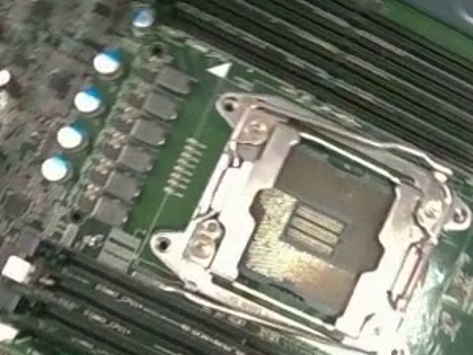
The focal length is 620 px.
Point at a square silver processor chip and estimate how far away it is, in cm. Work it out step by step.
Pixel: (310, 236)
Edge pixels: (206, 188), (425, 270)
Size in the image = sqrt((425 - 206)^2 + (270 - 188)^2) = 234 px
True size ≈ 8.5 cm
Distance from the camera = focal length * true size / size in the image = 620 * 8.5 / 234 = 22.5 cm
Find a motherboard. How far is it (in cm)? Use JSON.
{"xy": [253, 212], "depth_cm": 22.2}
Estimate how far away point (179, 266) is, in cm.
22.2
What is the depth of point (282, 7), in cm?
22.2
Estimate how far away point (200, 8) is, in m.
0.22
